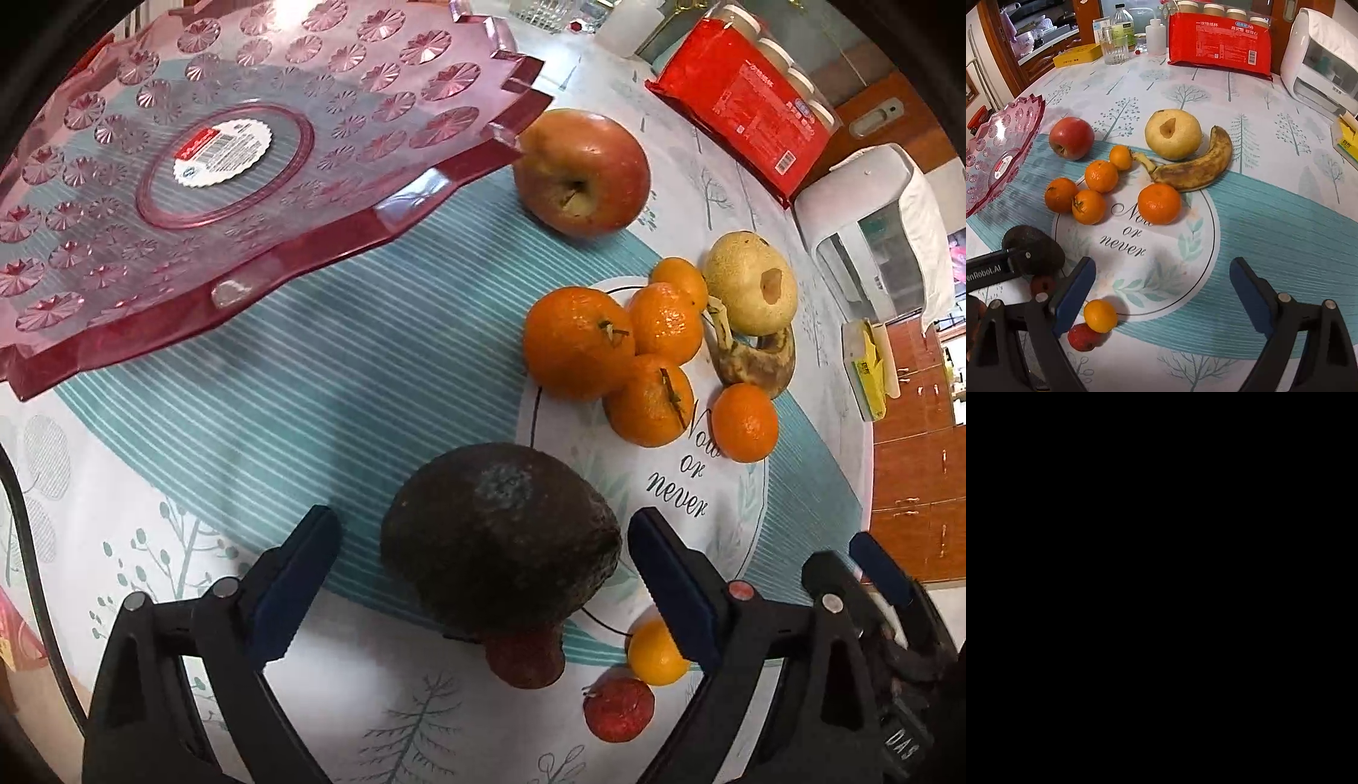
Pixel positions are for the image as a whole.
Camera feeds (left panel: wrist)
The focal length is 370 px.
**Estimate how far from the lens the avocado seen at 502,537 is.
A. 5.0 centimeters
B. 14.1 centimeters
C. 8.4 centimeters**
C

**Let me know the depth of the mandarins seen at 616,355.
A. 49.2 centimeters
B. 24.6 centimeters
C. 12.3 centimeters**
C

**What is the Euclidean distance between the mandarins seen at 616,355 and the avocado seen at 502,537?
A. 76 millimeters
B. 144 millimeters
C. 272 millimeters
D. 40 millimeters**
A

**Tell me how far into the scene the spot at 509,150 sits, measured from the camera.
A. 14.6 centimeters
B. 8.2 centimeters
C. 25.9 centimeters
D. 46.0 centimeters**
B

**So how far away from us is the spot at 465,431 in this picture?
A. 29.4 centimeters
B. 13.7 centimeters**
B

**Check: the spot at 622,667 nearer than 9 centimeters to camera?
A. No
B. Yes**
A

